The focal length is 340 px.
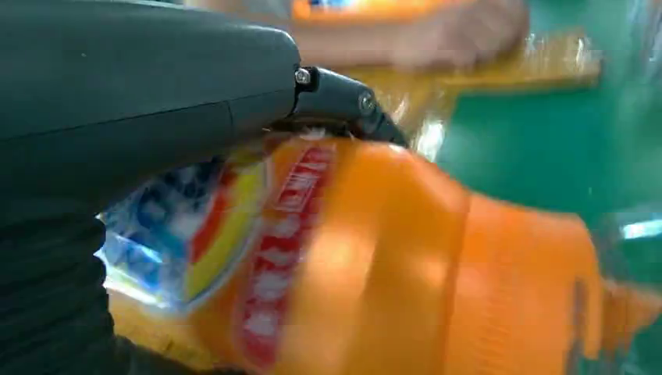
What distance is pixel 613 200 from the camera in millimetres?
162

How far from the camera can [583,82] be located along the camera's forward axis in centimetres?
27.3

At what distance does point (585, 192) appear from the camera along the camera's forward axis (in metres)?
0.171
